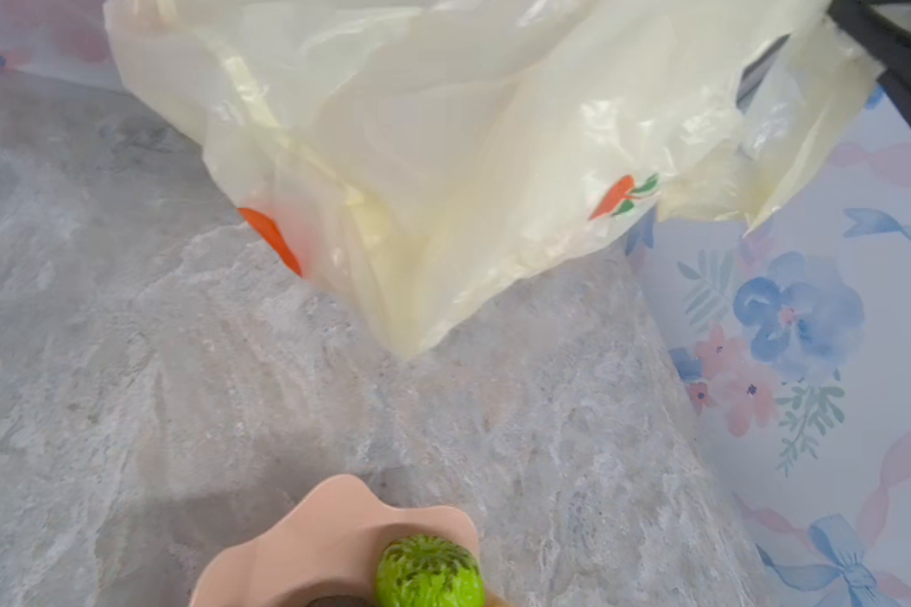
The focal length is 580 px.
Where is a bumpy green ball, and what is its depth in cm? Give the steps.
Location: (432, 595)
Edge pixels: (380, 606), (480, 578)
Apparent span = √((480 − 380)² + (606 − 578)²) = 104 px
Actual span ≈ 6.5 cm
Distance = focal length × actual span ÷ apparent span = 580 × 6.5 ÷ 104 = 36.2 cm
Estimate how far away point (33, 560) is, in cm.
31.3
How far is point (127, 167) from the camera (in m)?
0.436
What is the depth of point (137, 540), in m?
0.343
